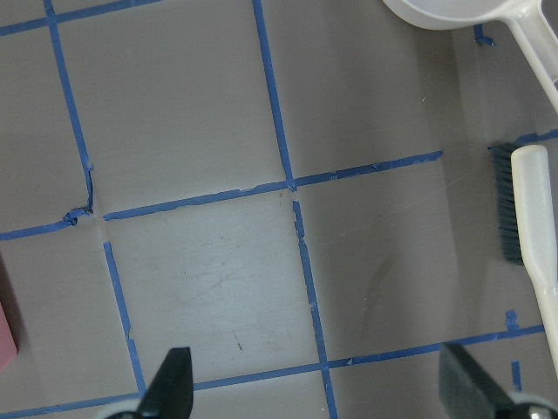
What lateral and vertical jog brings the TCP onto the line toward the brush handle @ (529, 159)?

right 25.5 cm; up 8.4 cm

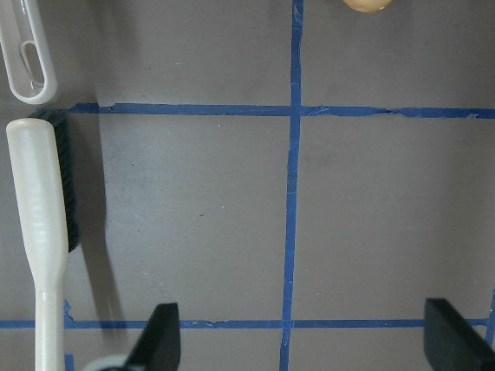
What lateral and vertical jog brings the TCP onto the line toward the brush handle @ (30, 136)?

left 21.8 cm; up 6.5 cm

